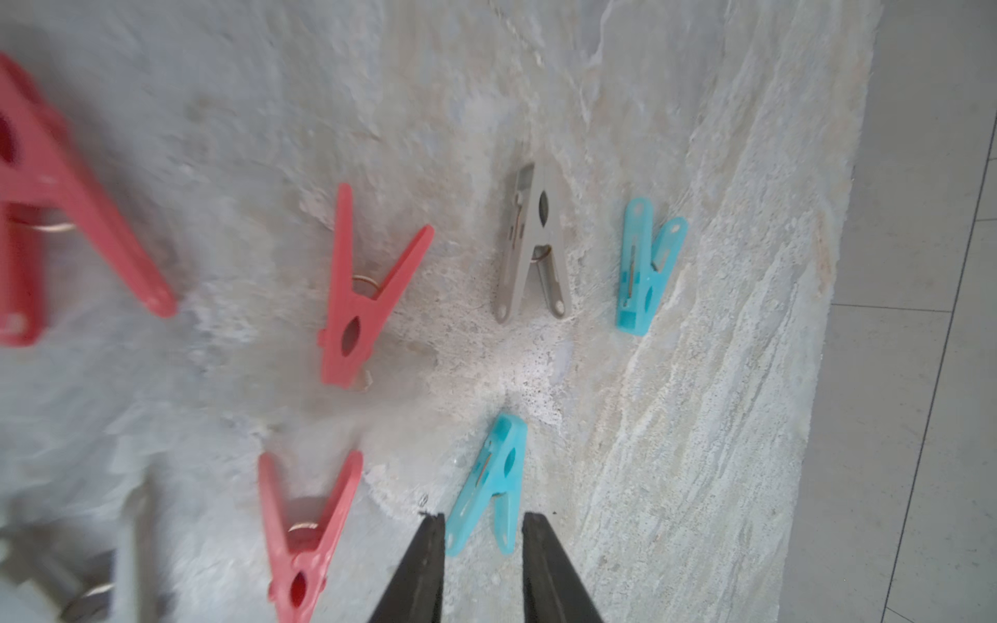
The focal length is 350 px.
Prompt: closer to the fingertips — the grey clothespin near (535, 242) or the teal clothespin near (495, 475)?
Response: the teal clothespin

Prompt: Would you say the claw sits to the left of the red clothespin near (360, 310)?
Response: no

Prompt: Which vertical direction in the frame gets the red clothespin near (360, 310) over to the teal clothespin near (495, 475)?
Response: down

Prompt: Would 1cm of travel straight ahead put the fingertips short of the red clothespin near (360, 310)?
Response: yes

